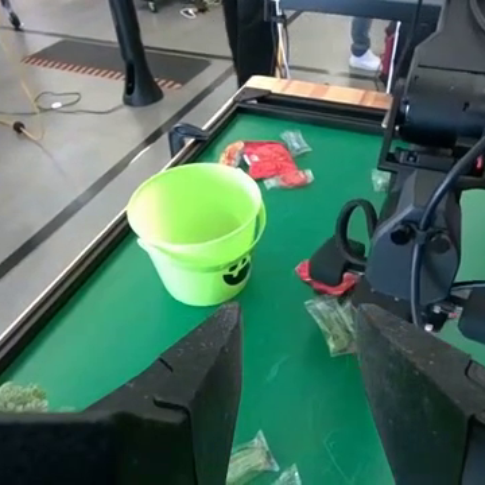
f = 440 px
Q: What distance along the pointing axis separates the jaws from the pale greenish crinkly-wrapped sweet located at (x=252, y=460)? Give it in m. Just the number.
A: 0.203
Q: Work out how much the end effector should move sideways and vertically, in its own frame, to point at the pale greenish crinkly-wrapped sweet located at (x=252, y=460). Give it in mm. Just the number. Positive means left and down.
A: [19, 255]
